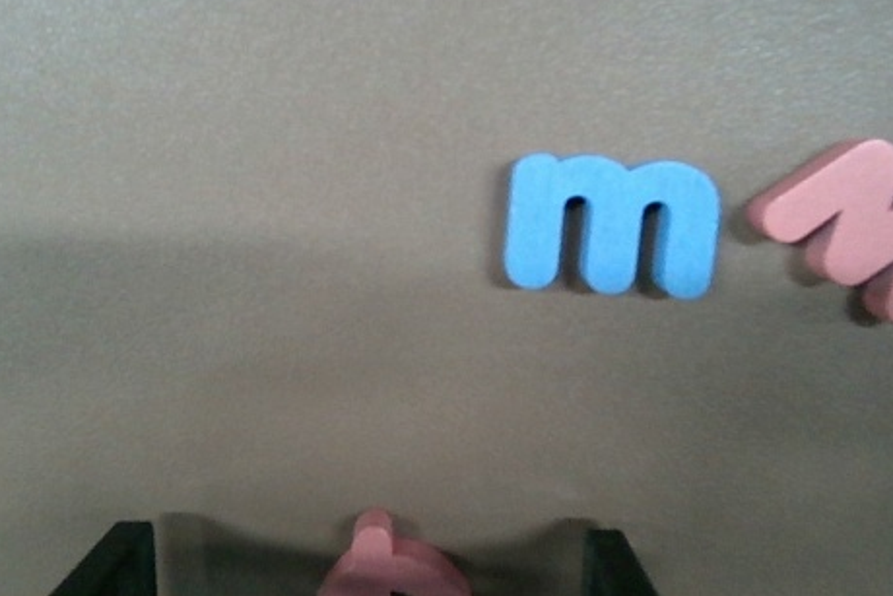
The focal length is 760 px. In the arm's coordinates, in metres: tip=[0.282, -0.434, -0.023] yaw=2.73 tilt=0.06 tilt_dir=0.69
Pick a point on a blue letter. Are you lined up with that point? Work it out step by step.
Blue letter: at (616, 195)
Going straight down, the gripper lands at: (370, 566)
Gap right in the picture: about 0.046 m
Gap up in the picture: about 0.081 m
Picture right, in the arm's axes = (cos(yaw), sin(yaw)) = (cos(2.73), sin(2.73)) = (-0.916, 0.400)
Picture up, in the arm's axes = (-sin(yaw), cos(yaw)) = (-0.400, -0.916)
Move = gap right * picture right + gap up * picture up = 0.046 * (-0.916, 0.400) + 0.081 * (-0.400, -0.916) = (-0.075, -0.056) m
Target = tip + move = (0.282, -0.434) + (-0.075, -0.056) = (0.207, -0.490) m
Length of the move = sqrt((-0.075)^2 + (-0.056)^2) = 0.094 m
Lined up (within 0.02 m)? 0.094 >= 0.02, so no
